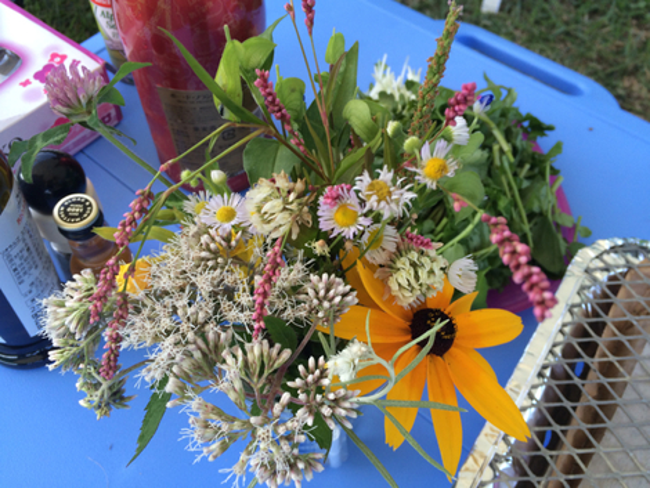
hey which is further back, the paper label on jar seen at (198, 127) or the green stem seen at (133, 155) The paper label on jar.
how far between the paper label on jar seen at (198, 127) and the white daisy flower seen at (385, 194)
Roughly is fine. 21 cm.
delta depth the dark glass bottle seen at (83, 235) vs the green leaf seen at (213, 85)? Roughly is fine. 11 cm.
Which is at less depth: the white daisy flower seen at (385, 194) or the point at (186, 214)? The white daisy flower seen at (385, 194).
From the camera, how far is the point at (188, 344)? Roughly is fine. 26 cm.
Which is nearest the camera out of the point at (505, 107) and the point at (404, 365)? The point at (404, 365).
How far apart are the green leaf seen at (213, 85) and the dark glass bottle seen at (83, 235) in real space, point to point? Roughly is fine. 15 cm.
